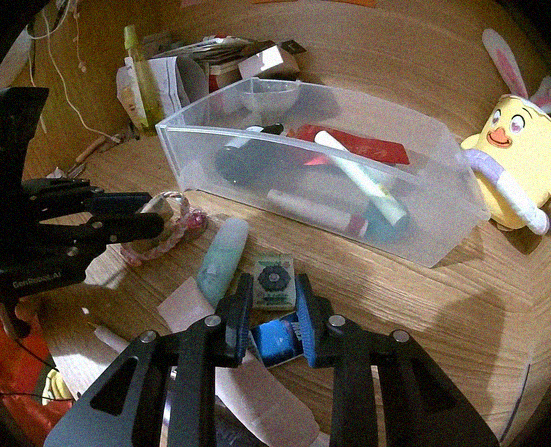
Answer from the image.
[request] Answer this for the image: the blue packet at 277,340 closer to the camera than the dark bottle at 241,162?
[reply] Yes
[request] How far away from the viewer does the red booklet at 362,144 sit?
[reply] That's 19.9 cm.
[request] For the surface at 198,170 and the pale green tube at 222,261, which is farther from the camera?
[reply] Looks like the surface at 198,170.
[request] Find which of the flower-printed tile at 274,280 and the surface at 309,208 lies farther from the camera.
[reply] the surface at 309,208
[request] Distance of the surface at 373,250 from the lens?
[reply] It's 15.4 cm away.
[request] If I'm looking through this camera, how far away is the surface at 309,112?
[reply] Estimated at 23.8 cm.
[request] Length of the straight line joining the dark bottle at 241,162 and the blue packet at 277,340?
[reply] It's about 12.0 cm.
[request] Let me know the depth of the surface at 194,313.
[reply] The depth is 11.2 cm.
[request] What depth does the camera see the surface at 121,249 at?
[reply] I'd say 14.1 cm.
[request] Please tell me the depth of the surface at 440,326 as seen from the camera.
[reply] Close to 10.8 cm.
